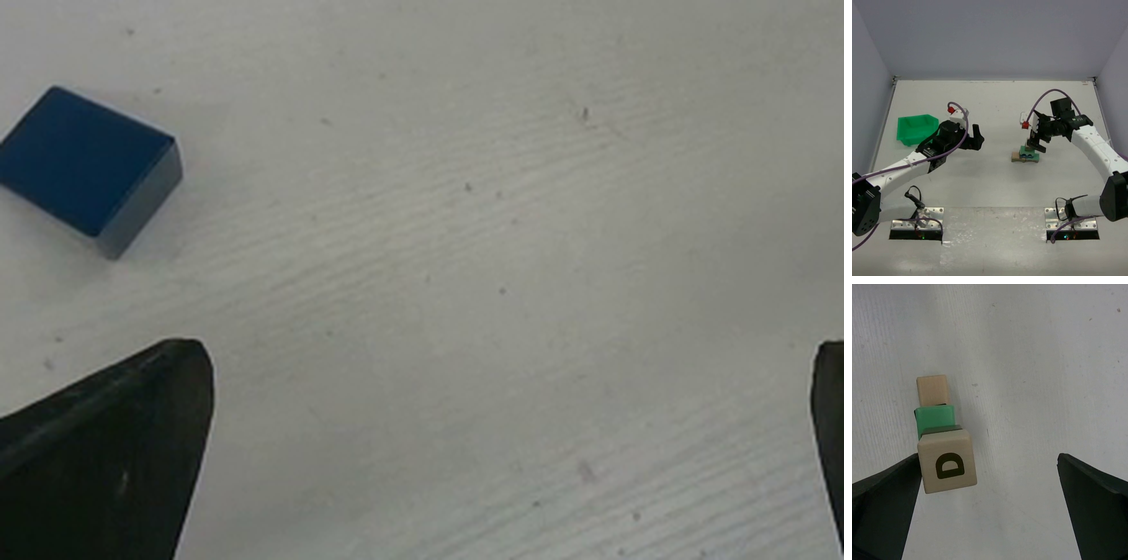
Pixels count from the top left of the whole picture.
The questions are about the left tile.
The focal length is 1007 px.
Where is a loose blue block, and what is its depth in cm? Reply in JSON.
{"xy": [86, 167], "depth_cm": 23.6}
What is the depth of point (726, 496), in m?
0.30
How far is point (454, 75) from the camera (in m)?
0.30
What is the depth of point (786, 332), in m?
0.32
